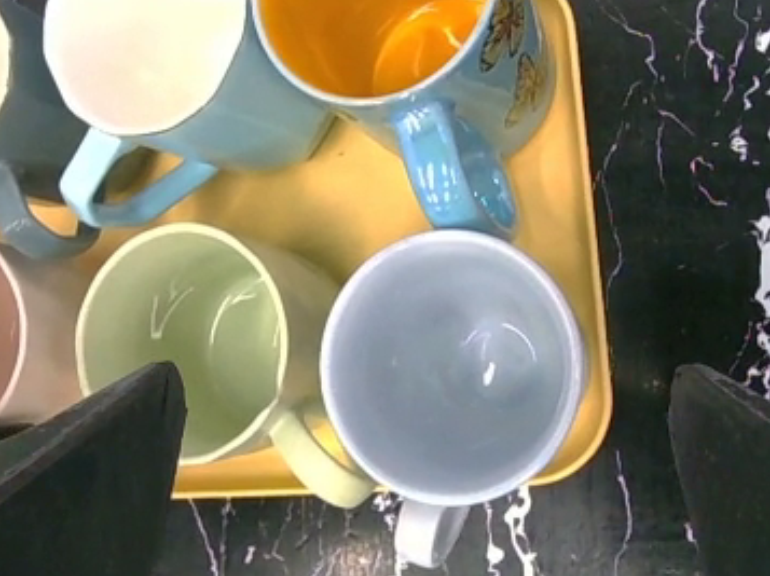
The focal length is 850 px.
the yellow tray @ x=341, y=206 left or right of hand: left
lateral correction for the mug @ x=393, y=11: left
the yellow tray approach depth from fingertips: 19 cm
